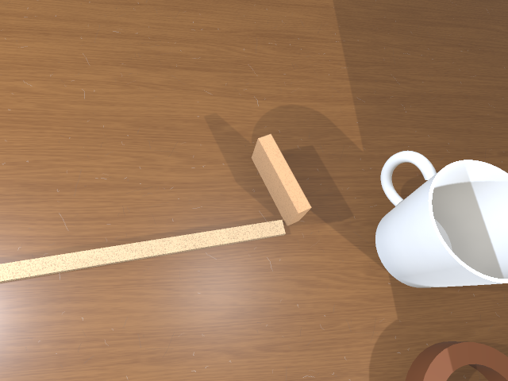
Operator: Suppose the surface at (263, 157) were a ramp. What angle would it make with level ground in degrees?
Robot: 89
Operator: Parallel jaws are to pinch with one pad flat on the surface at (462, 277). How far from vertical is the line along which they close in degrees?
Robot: 86
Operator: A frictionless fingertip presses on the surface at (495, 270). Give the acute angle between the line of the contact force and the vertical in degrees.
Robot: 86
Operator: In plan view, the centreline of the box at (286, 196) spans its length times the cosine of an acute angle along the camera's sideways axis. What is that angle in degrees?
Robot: 64
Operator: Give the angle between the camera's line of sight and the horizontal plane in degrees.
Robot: 66
